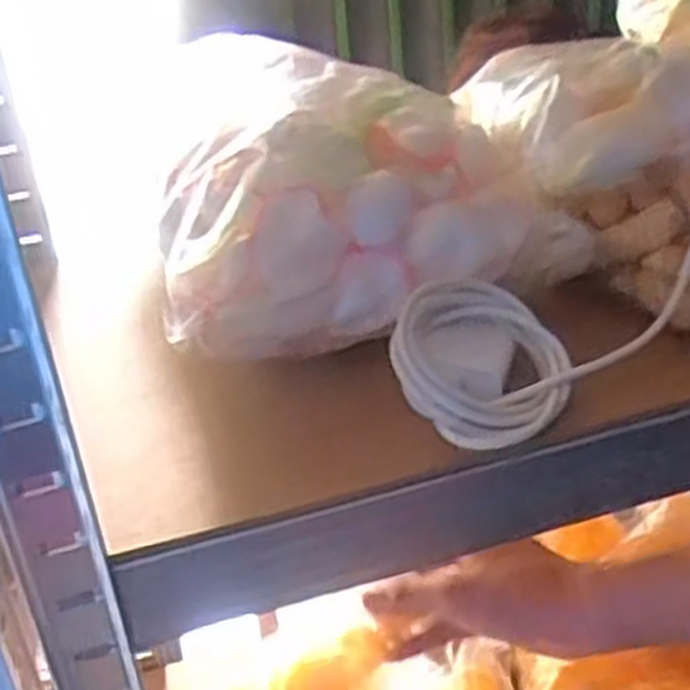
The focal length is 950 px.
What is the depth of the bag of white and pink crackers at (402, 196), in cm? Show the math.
Endpoints: (160, 239), (593, 239)
True size: about 23.0 cm
Apparent size = 593 - 160 = 433 px
Depth = focal length * true size / apparent size = 950 * 23.0 / 433 = 50.5 cm
